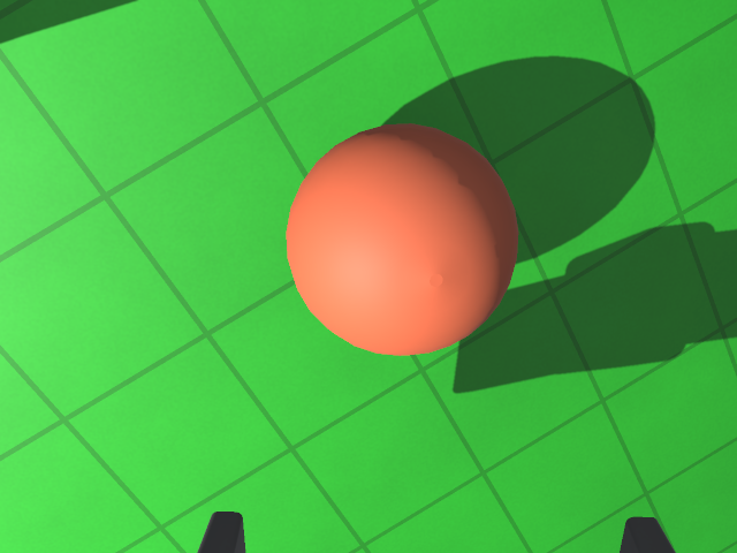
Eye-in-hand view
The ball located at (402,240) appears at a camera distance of 4.5 inches.
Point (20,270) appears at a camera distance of 5.7 inches.
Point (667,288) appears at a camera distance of 7.1 inches.
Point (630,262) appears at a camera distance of 6.9 inches.
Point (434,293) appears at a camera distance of 4.6 inches.
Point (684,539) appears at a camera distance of 8.3 inches.
